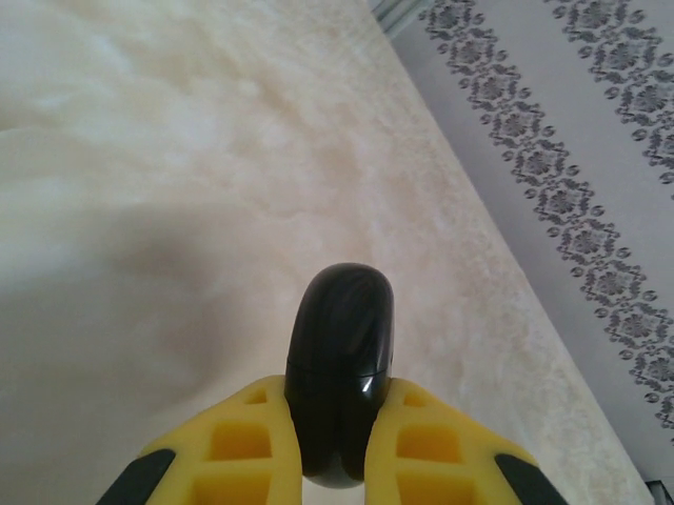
distance from camera to the surface at [155, 136]?
Approx. 16 centimeters
Give the 3D distance separating the surface at [155, 136] and the case at [339, 337].
Approx. 13 centimeters
Kindly provide the distance between the surface at [77, 206] and the surface at [290, 289].
Approx. 9 centimeters
Please report the distance between the lens and the surface at [263, 189].
Approx. 20 centimeters
Is the case at [339, 337] nearer than 5 centimeters to the camera or not? (yes/no)
No
Find the distance between the surface at [77, 206] and the camera.
Approx. 13 centimeters
From the camera, how far is the surface at [288, 253]?
Approx. 19 centimeters
